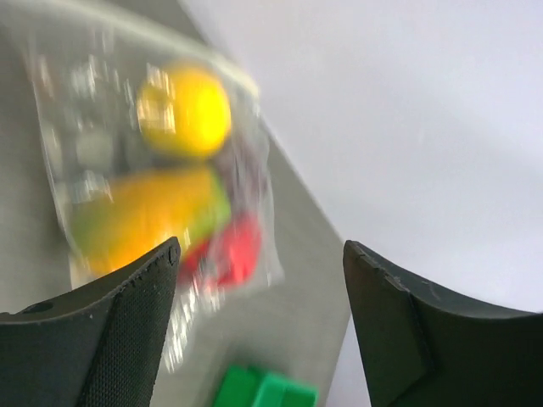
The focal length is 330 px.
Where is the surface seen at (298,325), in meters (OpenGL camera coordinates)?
(0.048, -0.223, -0.618)

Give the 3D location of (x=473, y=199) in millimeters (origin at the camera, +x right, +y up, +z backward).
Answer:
(273, 8, -450)

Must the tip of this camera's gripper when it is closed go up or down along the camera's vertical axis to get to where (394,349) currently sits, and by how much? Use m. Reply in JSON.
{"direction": "down", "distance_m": 0.023}

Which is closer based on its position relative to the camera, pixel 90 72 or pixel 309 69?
pixel 90 72

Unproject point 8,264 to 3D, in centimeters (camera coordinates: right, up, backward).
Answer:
(-16.9, -3.8, -21.1)

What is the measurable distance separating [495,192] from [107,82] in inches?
17.61

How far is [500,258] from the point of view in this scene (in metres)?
0.590

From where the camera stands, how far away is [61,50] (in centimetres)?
21.7

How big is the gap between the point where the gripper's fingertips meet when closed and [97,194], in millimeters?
165

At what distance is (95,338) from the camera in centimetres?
7.5

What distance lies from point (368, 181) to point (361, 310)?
40.2 cm

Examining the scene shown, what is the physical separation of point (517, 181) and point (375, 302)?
37.7cm

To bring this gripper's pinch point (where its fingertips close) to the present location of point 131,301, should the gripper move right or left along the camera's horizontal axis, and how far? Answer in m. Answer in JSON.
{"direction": "left", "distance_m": 0.037}

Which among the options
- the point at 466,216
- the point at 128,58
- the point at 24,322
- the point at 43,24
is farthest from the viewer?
the point at 466,216

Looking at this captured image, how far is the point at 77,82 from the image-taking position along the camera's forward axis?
0.229 meters

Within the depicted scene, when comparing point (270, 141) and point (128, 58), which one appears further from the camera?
point (270, 141)

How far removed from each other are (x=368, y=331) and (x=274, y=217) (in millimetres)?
374

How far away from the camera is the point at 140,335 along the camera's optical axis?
3.97 inches

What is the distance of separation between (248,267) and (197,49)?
0.216 m

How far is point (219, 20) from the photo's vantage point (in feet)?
1.029

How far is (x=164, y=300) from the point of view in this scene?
0.410ft

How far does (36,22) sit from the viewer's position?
0.668 feet

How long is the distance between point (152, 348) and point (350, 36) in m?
0.280

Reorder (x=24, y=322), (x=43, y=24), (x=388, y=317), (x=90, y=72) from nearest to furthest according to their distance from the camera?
(x=24, y=322) < (x=388, y=317) < (x=43, y=24) < (x=90, y=72)

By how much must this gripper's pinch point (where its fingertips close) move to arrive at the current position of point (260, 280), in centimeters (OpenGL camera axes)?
(-1.4, -8.9, -32.8)

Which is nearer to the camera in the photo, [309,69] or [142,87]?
[142,87]

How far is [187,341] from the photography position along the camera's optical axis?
36.6 centimetres
